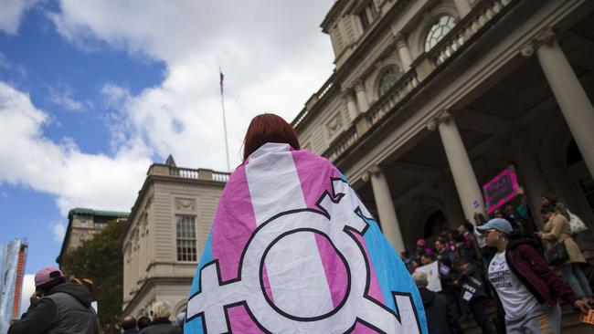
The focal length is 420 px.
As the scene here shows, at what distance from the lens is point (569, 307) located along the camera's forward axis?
6801mm

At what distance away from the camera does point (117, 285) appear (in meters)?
41.0

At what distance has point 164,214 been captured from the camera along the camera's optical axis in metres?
29.5

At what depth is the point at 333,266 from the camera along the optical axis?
1888 millimetres

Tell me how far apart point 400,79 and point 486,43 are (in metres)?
3.82

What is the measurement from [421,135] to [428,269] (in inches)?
230

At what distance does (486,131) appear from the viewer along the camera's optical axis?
14836mm

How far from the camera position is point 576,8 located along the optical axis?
937 centimetres

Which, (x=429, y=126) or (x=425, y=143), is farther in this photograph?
(x=425, y=143)

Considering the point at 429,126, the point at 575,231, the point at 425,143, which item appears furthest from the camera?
the point at 425,143

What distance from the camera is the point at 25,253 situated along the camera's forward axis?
37.2m

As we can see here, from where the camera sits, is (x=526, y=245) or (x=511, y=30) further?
(x=511, y=30)

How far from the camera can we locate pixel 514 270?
13.8 ft

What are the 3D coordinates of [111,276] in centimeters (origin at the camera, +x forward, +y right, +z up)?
(4128, -1822, -1084)

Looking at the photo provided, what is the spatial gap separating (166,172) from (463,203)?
2421 centimetres

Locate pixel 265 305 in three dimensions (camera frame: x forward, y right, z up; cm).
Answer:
(183, -14, -60)

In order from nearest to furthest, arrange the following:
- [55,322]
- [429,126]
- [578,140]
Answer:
[55,322] < [578,140] < [429,126]

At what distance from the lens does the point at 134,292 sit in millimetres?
34438

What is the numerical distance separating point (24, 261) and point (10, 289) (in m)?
13.2

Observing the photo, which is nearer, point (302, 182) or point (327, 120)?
point (302, 182)

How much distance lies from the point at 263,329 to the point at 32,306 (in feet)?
9.93

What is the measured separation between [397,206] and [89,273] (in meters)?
31.0

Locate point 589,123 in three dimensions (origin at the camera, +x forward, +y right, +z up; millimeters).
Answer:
(8820, 6162, 913)
